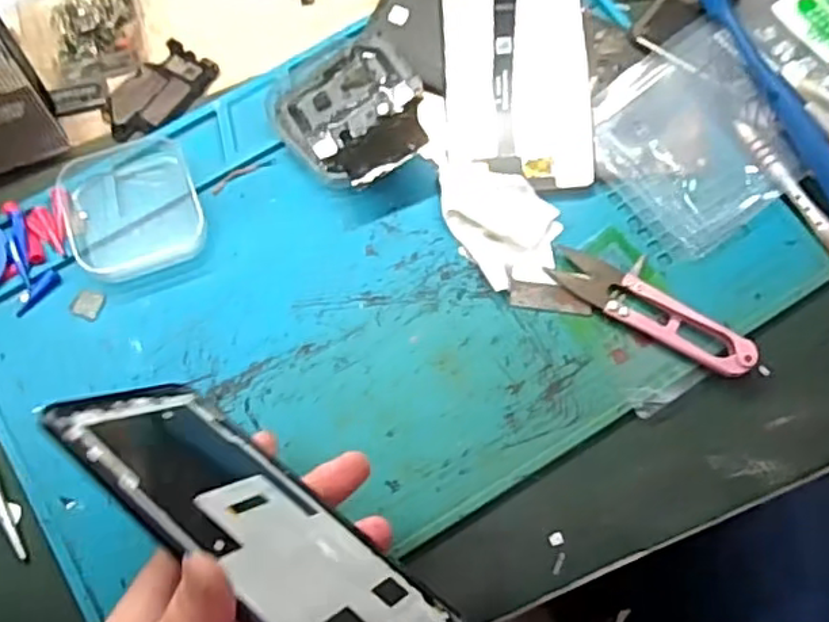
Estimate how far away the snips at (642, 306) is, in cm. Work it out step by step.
Endpoints: (562, 259), (761, 365)
Physical size ~ 10.5 cm
Size in the image = sqrt((761 - 562)**2 + (365 - 259)**2) = 225 px
Focal length ~ 760 px
Distance = focal length * physical size / size in the image = 760 * 10.5 / 225 = 35.5 cm
